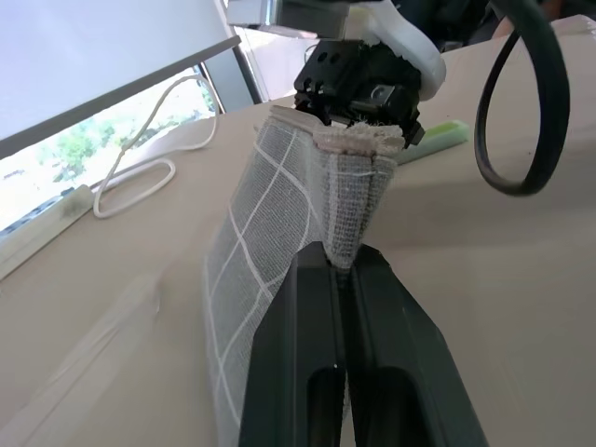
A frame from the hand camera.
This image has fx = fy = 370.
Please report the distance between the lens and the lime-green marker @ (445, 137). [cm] about 28.6 cm
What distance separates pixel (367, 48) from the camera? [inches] about 6.9 in
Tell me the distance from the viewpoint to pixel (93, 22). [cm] about 81.9 cm
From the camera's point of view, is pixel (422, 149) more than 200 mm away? yes
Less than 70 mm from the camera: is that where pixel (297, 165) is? no
